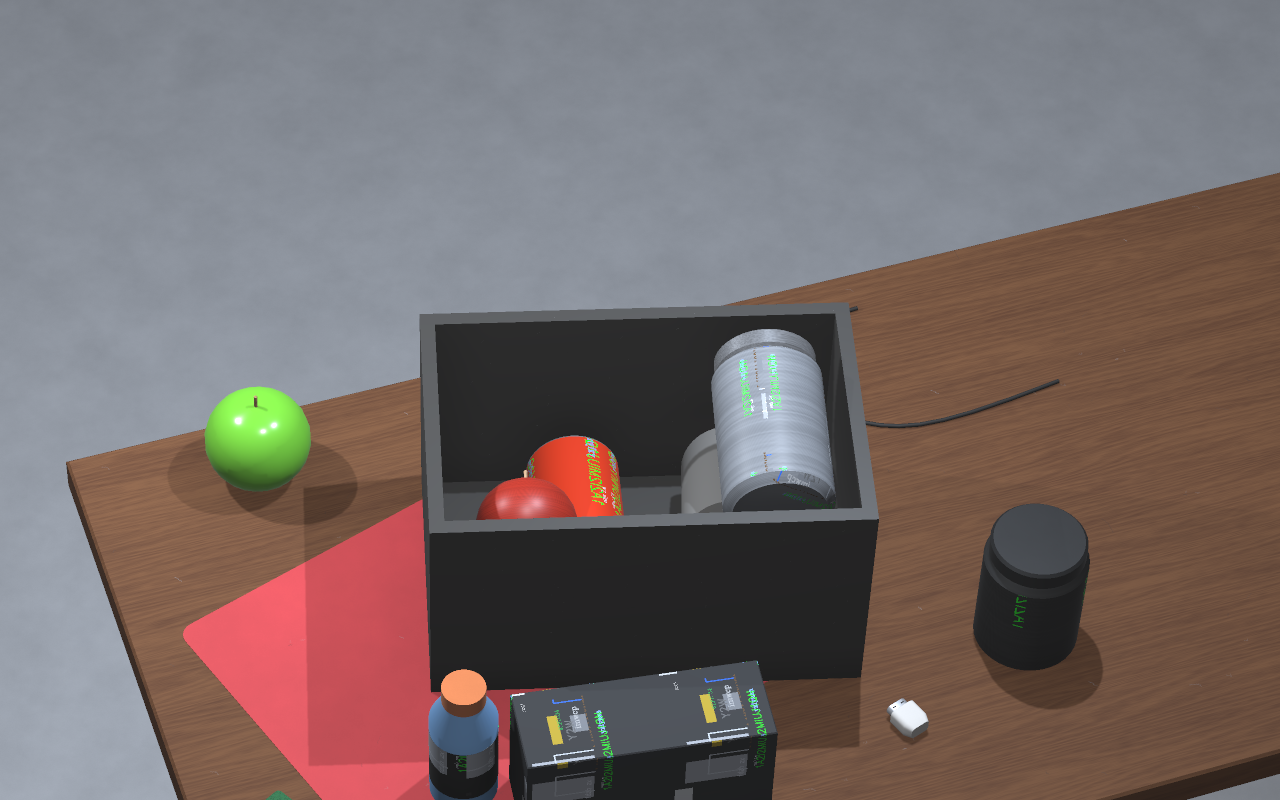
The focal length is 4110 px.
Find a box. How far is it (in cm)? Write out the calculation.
Location: (646, 738)
Edge pixels: (510, 730), (776, 730)
Apparent span = 776 − 510 = 266 px
Real span ≈ 17.6 cm
Depth = focal length × real span / apparent span = 4110 × 17.6 / 266 = 271.9 cm
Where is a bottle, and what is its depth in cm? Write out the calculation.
Location: (463, 740)
Edge pixels: (429, 735), (498, 735)
Apparent span = 498 − 429 = 69 px
Real span ≈ 4.6 cm
Depth = focal length × real span / apparent span = 4110 × 4.6 / 69 = 274.0 cm
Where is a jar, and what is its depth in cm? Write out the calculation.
Location: (1032, 587)
Edge pixels: (1020, 669), (1044, 504)
Apparent span = √((1044 − 1020)² + (669 − 504)²) = 167 px
Real span ≈ 11.9 cm
Depth = focal length × real span / apparent span = 4110 × 11.9 / 167 = 292.9 cm
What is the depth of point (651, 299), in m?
4.051
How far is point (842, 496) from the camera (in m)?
2.858
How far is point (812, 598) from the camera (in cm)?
279.9
